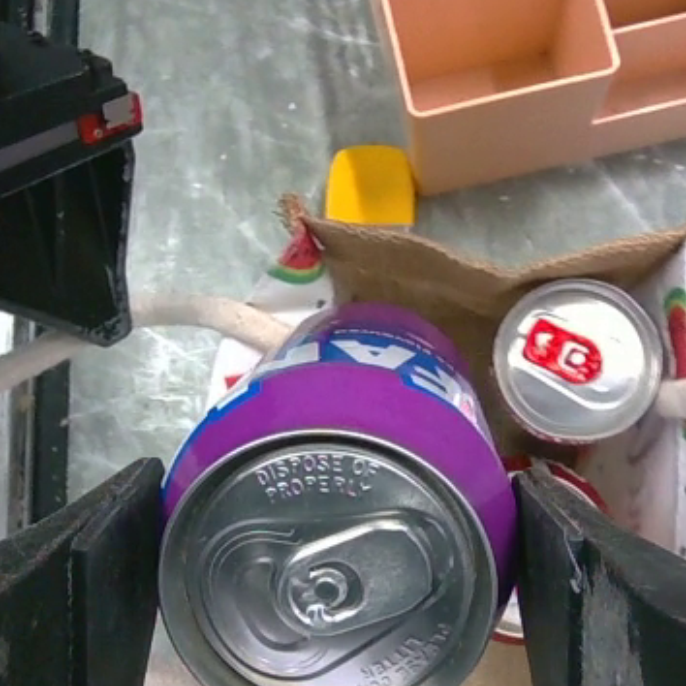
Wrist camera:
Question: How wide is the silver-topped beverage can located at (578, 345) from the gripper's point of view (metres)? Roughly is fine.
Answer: About 0.05 metres.

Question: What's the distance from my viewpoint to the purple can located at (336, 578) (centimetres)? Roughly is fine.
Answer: About 12 centimetres.

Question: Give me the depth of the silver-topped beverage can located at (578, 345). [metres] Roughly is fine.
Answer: About 0.24 metres.

